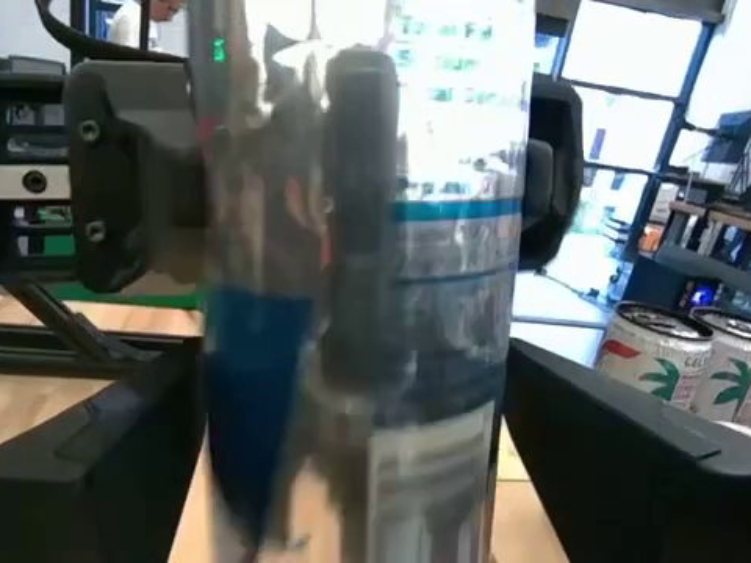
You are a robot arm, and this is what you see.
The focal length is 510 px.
Prompt: Align with the silver can at (x=656, y=343): left or right?
Response: Right.

Prompt: Determine the axial distance between the fingertips and the silver can at (x=656, y=343). Use cm.
Response: Approx. 16.7 centimeters.

